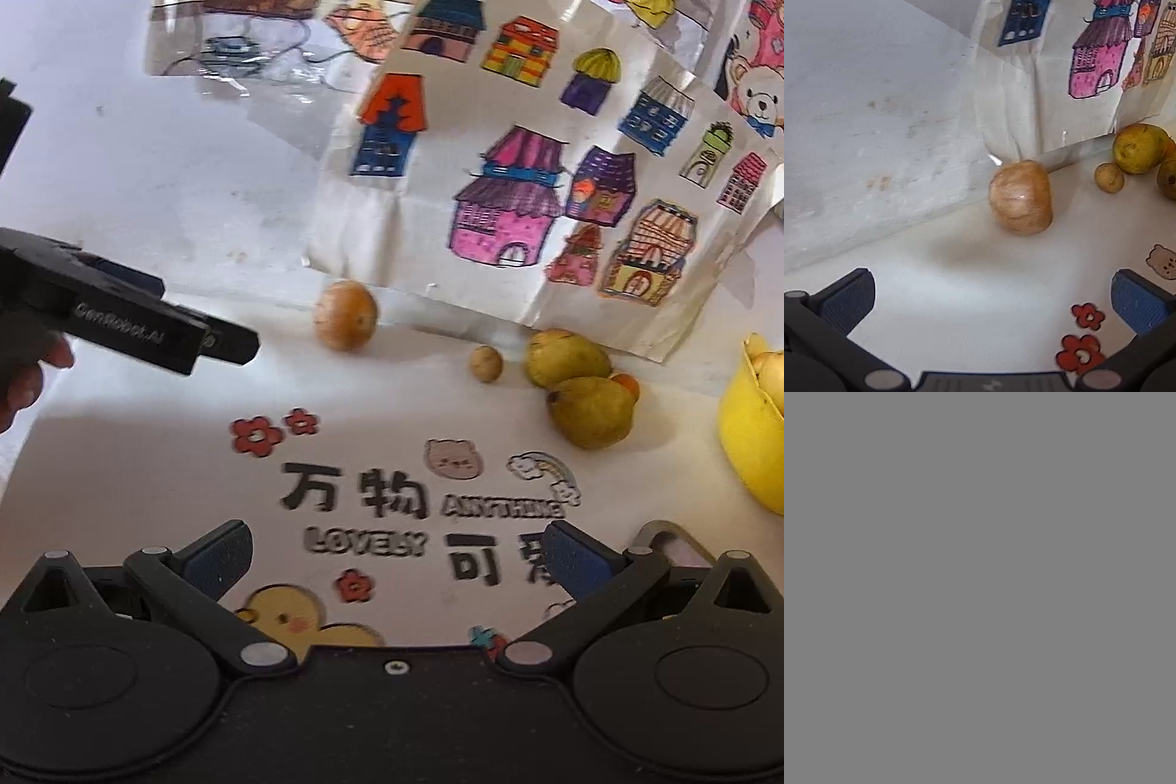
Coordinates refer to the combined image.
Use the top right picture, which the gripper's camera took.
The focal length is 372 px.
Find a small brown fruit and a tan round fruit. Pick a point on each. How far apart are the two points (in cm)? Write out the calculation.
Small brown fruit: at (1109, 177), depth ≈ 32.1 cm
Tan round fruit: at (1020, 197), depth ≈ 23.5 cm
Difference in the image plane ≈ 8.8 cm
Depth difference = 32.1 - 23.5 = 8.6 cm
Distance = sqrt(difference in the image plane^2 + depth difference^2) = sqrt(8.8^2 + 8.6^2) = 12.3 cm
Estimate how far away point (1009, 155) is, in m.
0.229
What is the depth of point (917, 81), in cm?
18.9
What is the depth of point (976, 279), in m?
0.215
